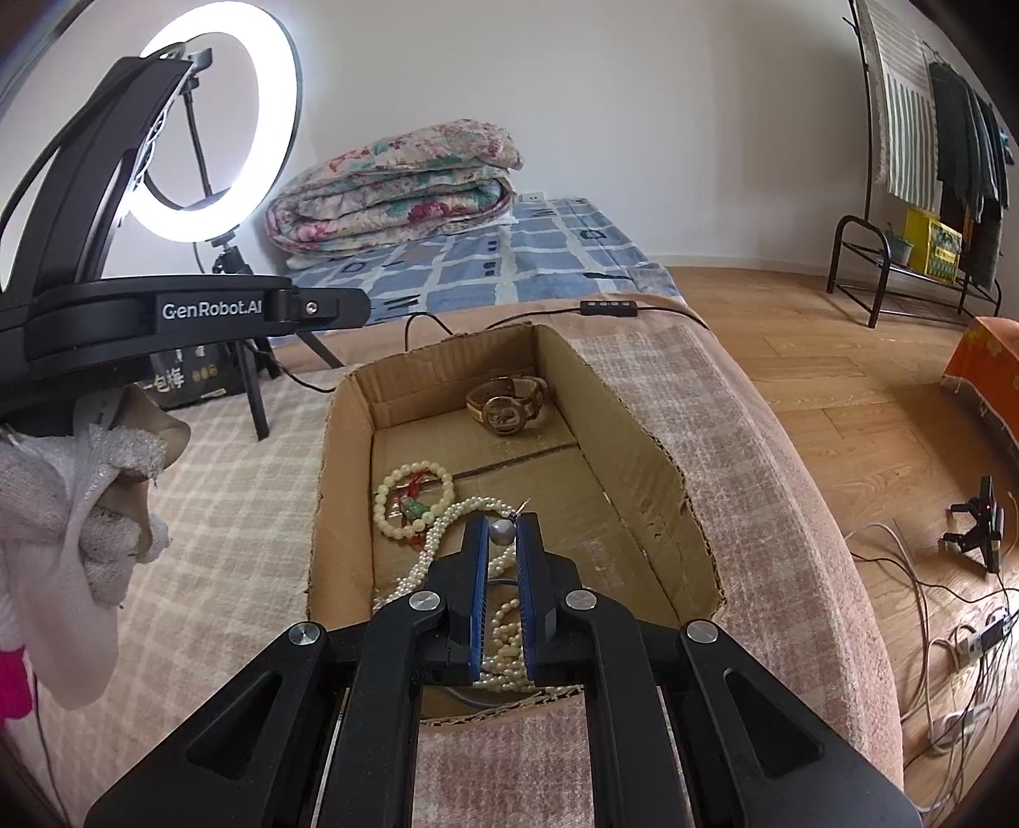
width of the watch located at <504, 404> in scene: 5.7 centimetres.
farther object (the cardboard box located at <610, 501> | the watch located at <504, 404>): The watch.
